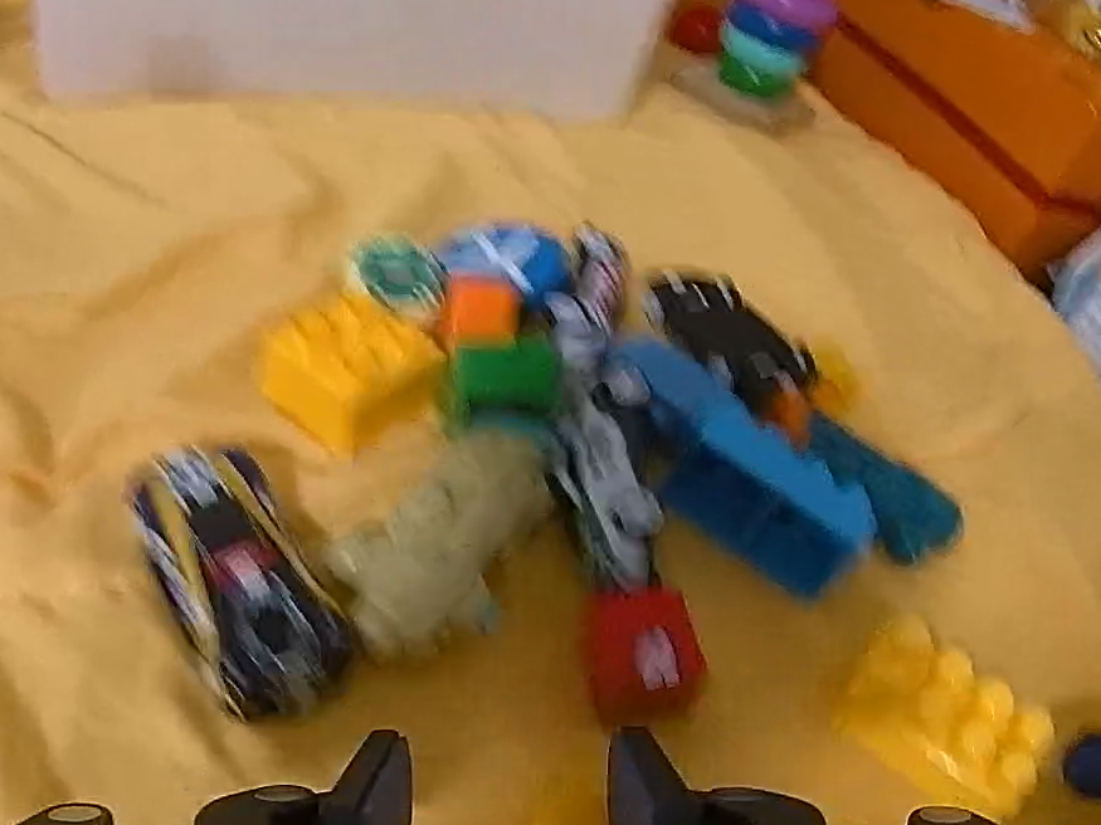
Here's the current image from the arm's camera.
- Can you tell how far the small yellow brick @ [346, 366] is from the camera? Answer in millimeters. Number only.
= 214
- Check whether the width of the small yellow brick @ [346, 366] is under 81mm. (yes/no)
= Yes
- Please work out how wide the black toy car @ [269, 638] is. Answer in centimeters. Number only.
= 2.8
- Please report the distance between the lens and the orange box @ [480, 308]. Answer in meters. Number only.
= 0.226
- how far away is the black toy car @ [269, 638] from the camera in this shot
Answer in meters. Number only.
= 0.174
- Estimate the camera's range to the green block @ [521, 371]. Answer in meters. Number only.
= 0.210
